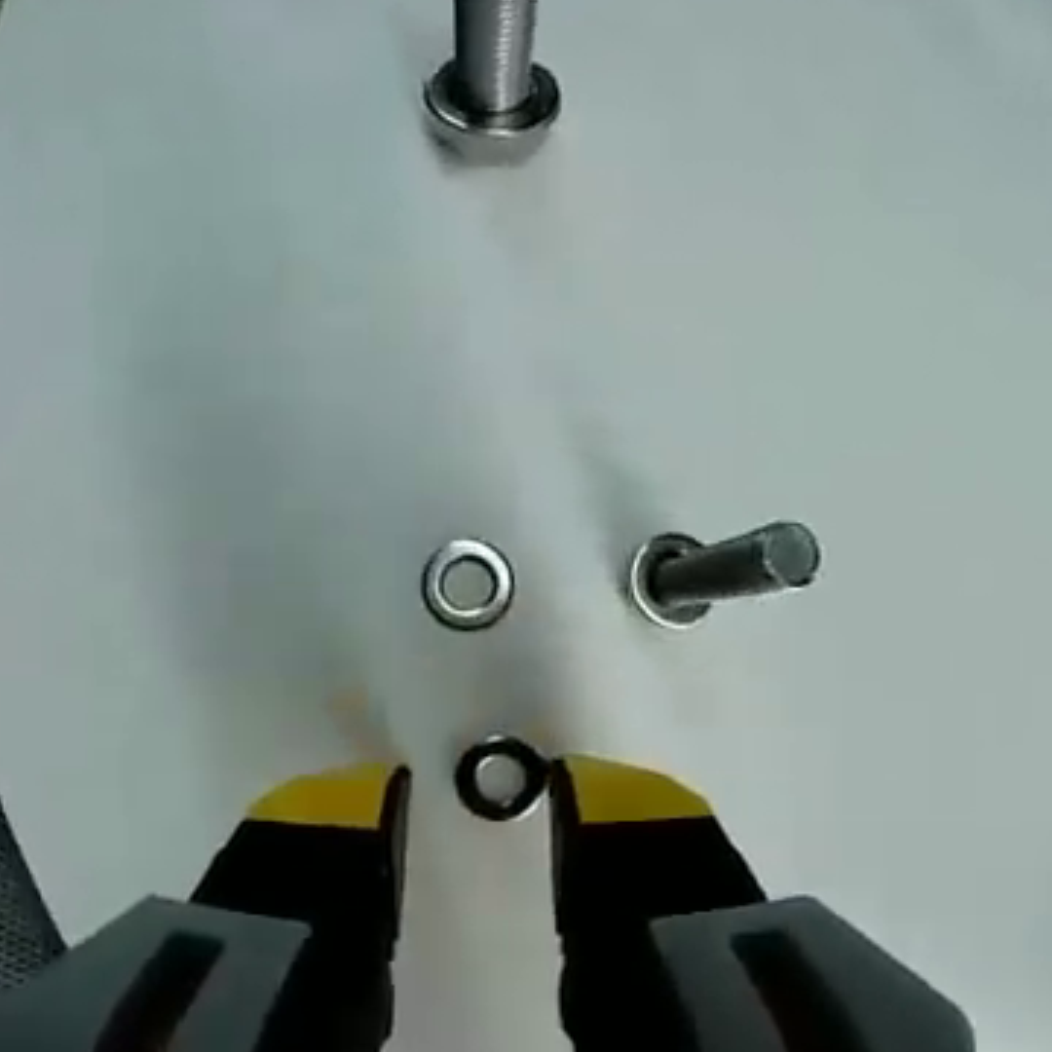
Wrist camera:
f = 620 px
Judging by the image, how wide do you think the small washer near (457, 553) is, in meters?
0.019
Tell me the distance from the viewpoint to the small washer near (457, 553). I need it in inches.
5.0
